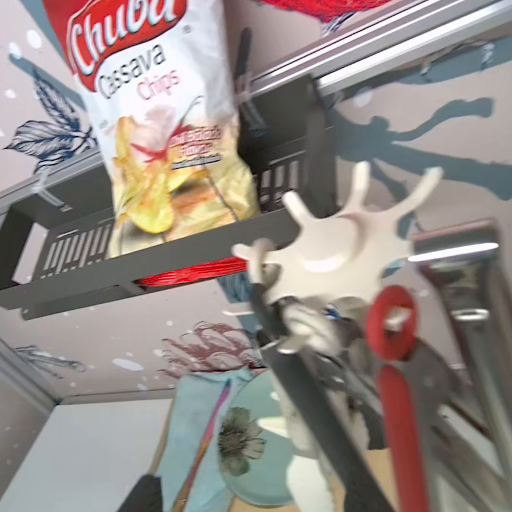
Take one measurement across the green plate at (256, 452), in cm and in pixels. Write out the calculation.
True size ≈ 17.1 cm
Opposite edges: (251, 381), (260, 506)
Size in the image = sqrt((260 - 251)^2 + (506 - 381)^2) = 125 px
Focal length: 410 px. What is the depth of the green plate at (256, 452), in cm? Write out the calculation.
Distance from the camera = focal length * true size / size in the image = 410 * 17.1 / 125 = 56.1 cm
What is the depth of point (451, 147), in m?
0.418
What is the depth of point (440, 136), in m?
0.413
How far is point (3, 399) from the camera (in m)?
0.864
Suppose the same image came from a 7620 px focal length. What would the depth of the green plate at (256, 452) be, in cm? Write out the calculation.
Distance from the camera = focal length * true size / size in the image = 7620 * 17.1 / 125 = 1042.4 cm
